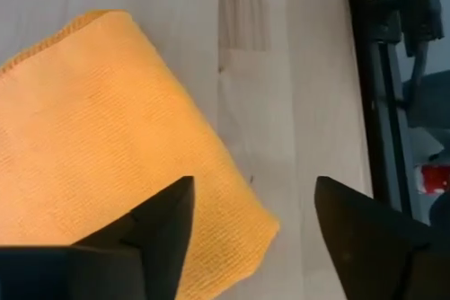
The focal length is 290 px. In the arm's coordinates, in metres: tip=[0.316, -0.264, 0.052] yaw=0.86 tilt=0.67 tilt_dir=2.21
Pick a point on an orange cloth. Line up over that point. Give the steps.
Orange cloth: at (76, 130)
Spot straight below the gripper: (236, 203)
Offset right in the picture ≈ -0.084 m
Offset up in the picture ≈ 0.040 m
Picture right, in the arm's axes = (cos(yaw), sin(yaw)) = (cos(0.86), sin(0.86)) = (0.652, 0.758)
Picture up, in the arm's axes = (-sin(yaw), cos(yaw)) = (-0.758, 0.652)
Move = offset right · picture right + offset up · picture up = -0.084 · (0.652, 0.758) + 0.040 · (-0.758, 0.652) = (-0.085, -0.038) m
New position = tip + move = (0.316, -0.264) + (-0.085, -0.038) = (0.231, -0.302) m
Length of the move = √((-0.085)² + (-0.038)²) = 0.093 m
Lined up before moving (within 0.02 m)? 0.093 ≥ 0.02, so no
